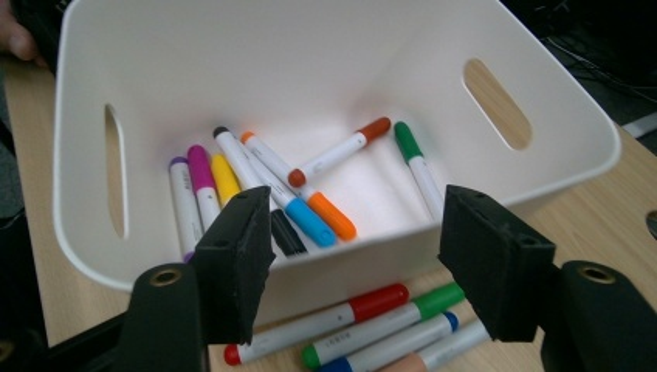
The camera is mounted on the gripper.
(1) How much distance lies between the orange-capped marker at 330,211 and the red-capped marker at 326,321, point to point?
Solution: As the crow flies, the orange-capped marker at 330,211 to the red-capped marker at 326,321 is 8.0 cm.
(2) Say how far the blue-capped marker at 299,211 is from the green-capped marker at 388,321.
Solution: distance from the blue-capped marker at 299,211 to the green-capped marker at 388,321 is roughly 10.1 cm
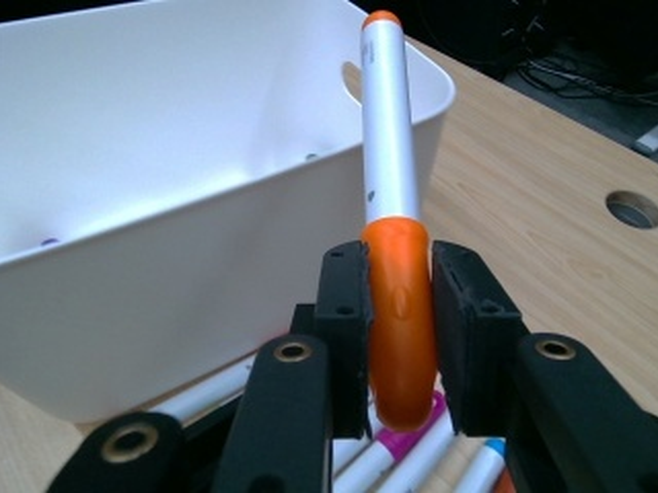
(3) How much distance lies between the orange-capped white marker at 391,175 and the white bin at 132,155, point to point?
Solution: As the crow flies, the orange-capped white marker at 391,175 to the white bin at 132,155 is 26.9 cm.
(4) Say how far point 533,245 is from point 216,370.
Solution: distance from point 533,245 to point 216,370 is roughly 25.5 cm
